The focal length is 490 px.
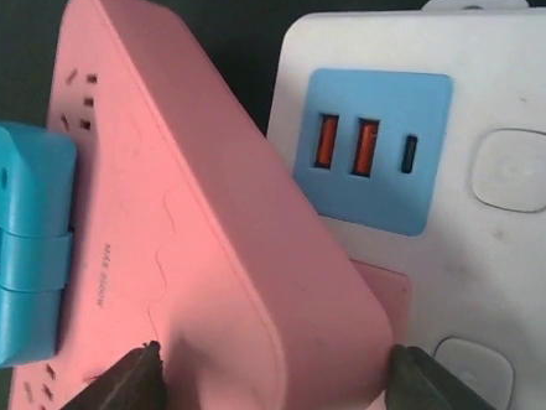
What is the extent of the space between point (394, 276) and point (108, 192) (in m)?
0.067

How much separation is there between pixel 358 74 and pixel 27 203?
0.271 ft

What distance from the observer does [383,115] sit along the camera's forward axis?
0.105m

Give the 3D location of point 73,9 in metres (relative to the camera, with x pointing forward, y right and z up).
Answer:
(0.132, -0.055, 0.054)

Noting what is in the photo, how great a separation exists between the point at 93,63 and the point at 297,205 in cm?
6.5

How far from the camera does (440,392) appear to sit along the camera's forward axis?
7.2 centimetres

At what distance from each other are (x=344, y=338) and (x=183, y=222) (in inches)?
1.40

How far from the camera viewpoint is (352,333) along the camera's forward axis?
0.082 meters

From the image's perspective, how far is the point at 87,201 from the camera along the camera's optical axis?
0.395 feet

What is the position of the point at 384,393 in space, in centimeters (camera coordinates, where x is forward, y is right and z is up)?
(10.6, 2.4, -4.1)

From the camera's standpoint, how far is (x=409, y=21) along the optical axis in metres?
0.104

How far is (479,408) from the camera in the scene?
0.219ft

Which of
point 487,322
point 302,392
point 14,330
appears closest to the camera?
point 302,392

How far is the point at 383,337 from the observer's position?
0.285ft

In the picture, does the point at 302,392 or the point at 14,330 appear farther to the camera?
the point at 14,330

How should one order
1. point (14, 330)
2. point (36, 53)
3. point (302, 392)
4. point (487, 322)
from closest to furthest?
point (302, 392) < point (487, 322) < point (14, 330) < point (36, 53)

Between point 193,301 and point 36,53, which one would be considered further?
point 36,53

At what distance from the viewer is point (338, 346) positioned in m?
0.079

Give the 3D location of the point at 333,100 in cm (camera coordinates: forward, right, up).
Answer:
(11.1, 1.4, 2.4)

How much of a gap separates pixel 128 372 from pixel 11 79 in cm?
20.4

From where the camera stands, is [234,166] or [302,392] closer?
[302,392]

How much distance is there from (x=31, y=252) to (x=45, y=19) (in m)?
0.146

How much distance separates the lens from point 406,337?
10.2cm
